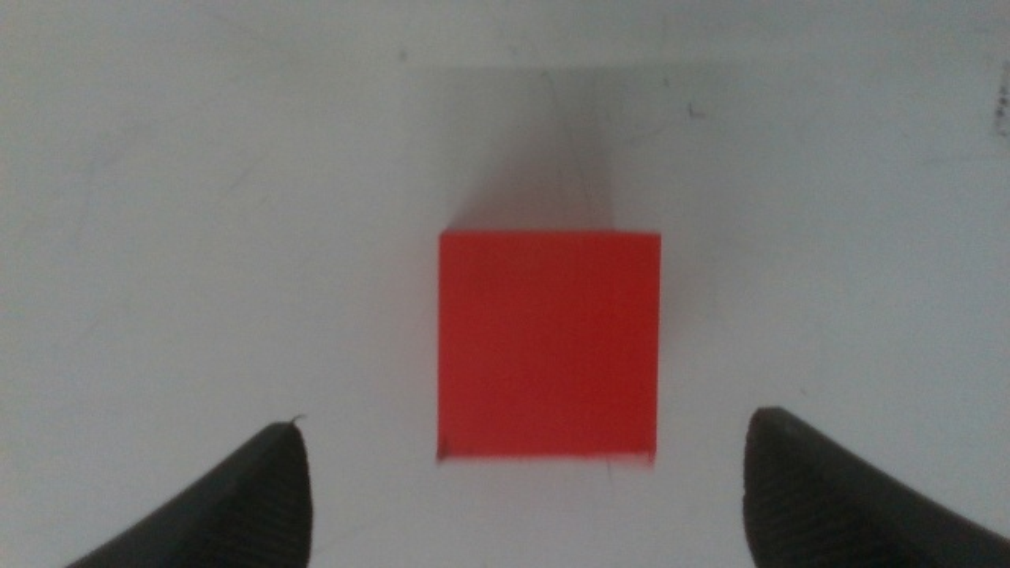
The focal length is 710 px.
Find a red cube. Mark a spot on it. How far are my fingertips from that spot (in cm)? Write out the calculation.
Where the fingertips would meet: pixel (535, 459), depth ~ 11.9 cm
Red cube: pixel (548, 347), depth ~ 15.0 cm
Ahead = object depth - fingertip depth = 15.0 - 11.9 = 3.1 cm
Right of the fingertips ~ 0.4 cm
Down from the fingertips ~ -1.6 cm
Total distance = sqrt(ahead**2 + right**2 + down**2) = sqrt(3.1**2 + 0.4**2 + (-1.6)**2) = 3.5 cm
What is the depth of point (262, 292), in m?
0.20
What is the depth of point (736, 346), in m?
0.20
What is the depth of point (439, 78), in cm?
18.8
